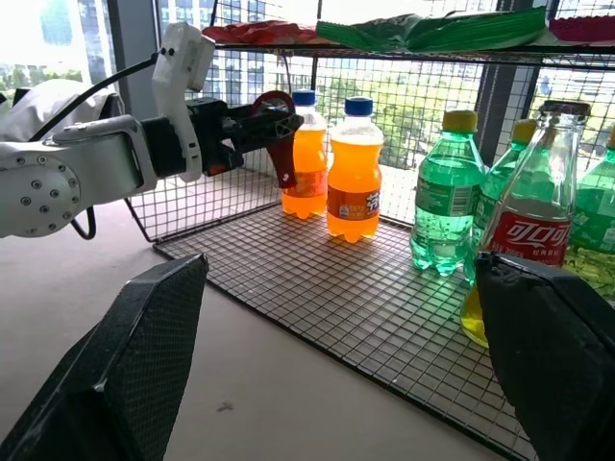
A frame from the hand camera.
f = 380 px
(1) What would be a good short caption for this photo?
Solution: Robot arm beside a wire shelf of drinks
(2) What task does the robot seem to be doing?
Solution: Handling items at a drinks shelf
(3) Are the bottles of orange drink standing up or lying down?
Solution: They are standing upright on the wire shelf.
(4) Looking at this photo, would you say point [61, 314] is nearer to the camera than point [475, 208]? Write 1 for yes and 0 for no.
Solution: 1
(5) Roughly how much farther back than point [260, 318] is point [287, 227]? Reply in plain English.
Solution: The gap is 0.169 metres.
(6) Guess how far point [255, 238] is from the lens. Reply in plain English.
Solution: Approximately 0.439 metres.
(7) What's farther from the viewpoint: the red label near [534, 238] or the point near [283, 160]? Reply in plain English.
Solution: Farther: the point near [283, 160]
